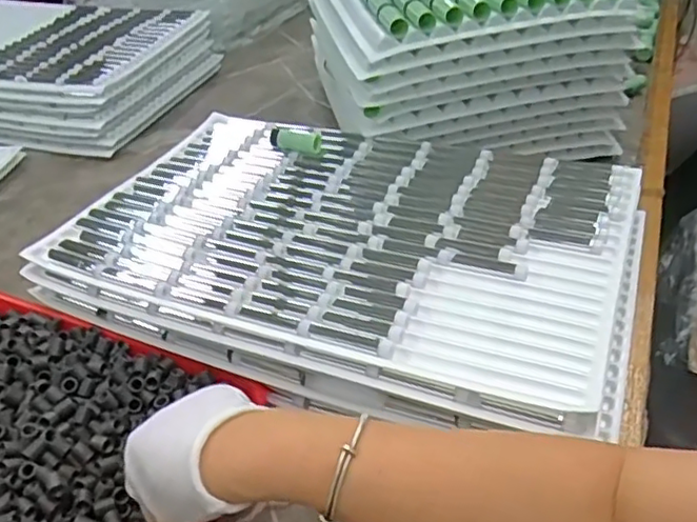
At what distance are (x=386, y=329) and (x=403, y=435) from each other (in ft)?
0.444

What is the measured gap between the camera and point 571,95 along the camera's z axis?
2.415ft

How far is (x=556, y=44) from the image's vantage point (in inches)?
27.24

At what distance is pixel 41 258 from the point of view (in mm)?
578

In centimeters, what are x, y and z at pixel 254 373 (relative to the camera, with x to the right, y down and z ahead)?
(-7.5, 9.0, 51.5)

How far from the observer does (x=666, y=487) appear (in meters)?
0.292

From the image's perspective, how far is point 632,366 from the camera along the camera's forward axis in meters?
0.519

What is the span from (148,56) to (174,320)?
0.636m

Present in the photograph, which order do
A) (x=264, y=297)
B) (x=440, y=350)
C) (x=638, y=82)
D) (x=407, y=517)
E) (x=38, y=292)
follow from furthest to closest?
(x=638, y=82) > (x=38, y=292) > (x=264, y=297) > (x=440, y=350) > (x=407, y=517)

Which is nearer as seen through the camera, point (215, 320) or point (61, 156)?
point (215, 320)

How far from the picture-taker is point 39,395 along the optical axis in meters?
0.502

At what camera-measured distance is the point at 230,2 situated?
1.181 metres

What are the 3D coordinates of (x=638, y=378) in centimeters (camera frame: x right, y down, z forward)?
(23.1, 9.4, 51.3)

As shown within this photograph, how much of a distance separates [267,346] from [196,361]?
3.11 inches

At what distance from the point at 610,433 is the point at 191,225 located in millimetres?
400

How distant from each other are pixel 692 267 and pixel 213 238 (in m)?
0.722

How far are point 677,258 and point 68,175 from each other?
3.051 ft

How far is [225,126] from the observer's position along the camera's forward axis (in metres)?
0.759

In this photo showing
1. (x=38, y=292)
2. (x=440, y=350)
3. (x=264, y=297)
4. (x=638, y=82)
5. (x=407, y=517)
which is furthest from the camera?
(x=638, y=82)

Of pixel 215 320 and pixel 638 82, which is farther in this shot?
pixel 638 82

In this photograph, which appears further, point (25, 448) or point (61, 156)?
point (61, 156)

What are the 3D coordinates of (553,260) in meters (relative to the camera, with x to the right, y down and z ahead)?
(0.171, 0.000, 0.539)

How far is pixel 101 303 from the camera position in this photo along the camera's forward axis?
55.0cm
